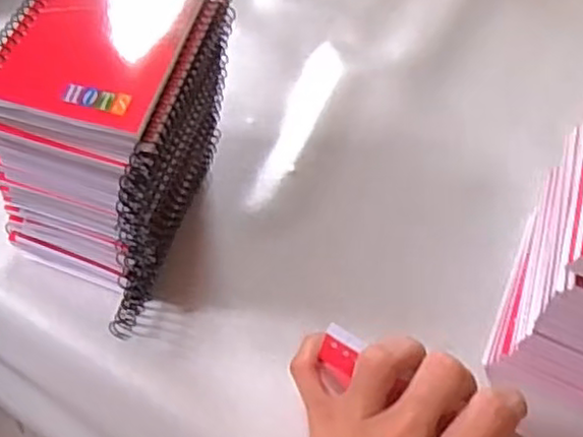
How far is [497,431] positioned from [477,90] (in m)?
0.337

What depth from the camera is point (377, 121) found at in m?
0.542

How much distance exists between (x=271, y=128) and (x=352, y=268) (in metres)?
0.131

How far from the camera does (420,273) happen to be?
1.566ft

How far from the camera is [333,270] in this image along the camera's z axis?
468 mm

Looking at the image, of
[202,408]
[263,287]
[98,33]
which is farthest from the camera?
[263,287]

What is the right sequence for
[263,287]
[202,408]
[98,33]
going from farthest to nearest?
[263,287] → [202,408] → [98,33]

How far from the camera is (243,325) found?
43.0 centimetres

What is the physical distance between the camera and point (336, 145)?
0.527 metres

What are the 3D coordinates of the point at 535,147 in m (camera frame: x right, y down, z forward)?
(0.183, -0.058, 0.570)

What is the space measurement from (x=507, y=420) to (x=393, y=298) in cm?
14.7

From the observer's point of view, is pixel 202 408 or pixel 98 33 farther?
pixel 202 408

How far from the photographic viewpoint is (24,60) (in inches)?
11.74

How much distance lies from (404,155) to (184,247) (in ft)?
0.603

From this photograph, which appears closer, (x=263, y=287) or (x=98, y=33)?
(x=98, y=33)

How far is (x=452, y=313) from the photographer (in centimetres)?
46.2

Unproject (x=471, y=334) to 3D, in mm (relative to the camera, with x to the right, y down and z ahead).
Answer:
(105, 68, 453)

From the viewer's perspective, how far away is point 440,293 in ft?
1.544

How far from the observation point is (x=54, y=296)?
1.344 ft

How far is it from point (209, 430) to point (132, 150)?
7.02 inches

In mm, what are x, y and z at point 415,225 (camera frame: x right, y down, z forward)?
(82, 2, 500)

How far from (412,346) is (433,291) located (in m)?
0.137
